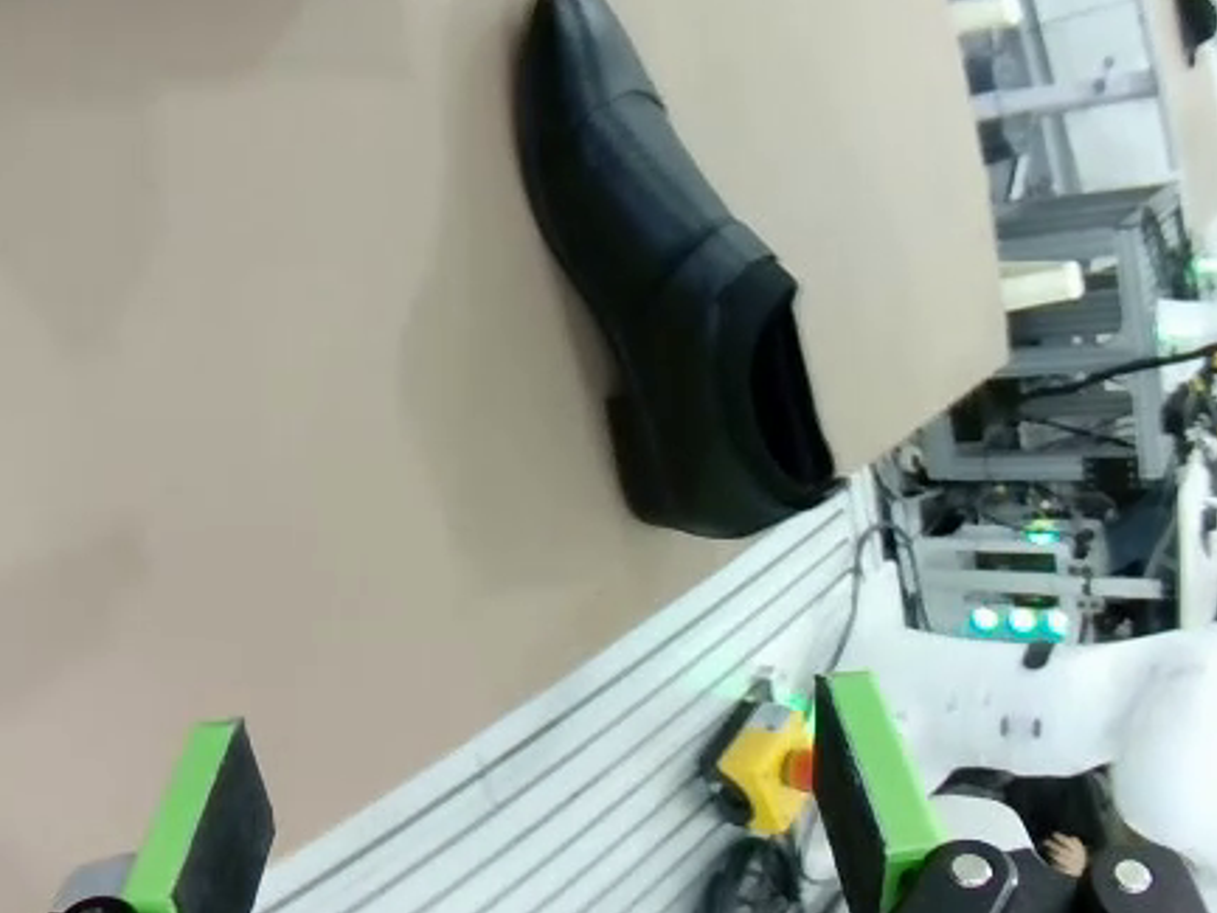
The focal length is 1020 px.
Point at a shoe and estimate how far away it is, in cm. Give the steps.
Position in the image: (723, 453)
Opposite edges: (570, 282), (744, 226)
Size in pixels = √((744 − 570)² + (282 − 226)²) = 183 px
Physical size ≈ 8.3 cm
Depth = focal length × physical size ÷ size in pixels = 1020 × 8.3 ÷ 183 = 46.3 cm
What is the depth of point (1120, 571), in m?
2.334
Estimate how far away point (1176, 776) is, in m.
0.611
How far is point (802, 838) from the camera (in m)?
0.845
